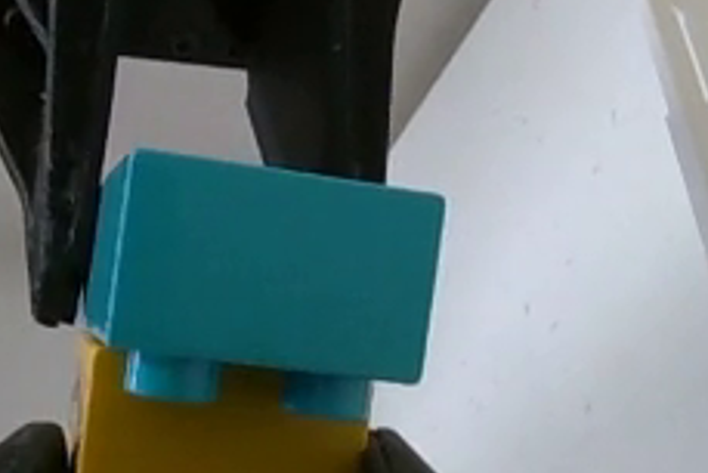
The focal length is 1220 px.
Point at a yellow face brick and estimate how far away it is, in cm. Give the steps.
Pixel: (239, 465)
Edge pixels: (78, 431), (360, 462)
Apparent span = √((360 − 78)² + (462 − 431)²) = 284 px
True span ≈ 3.0 cm
Distance = focal length × true span / apparent span = 1220 × 3.0 / 284 = 12.9 cm
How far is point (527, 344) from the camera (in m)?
0.546
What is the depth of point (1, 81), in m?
0.203
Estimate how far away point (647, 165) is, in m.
0.508
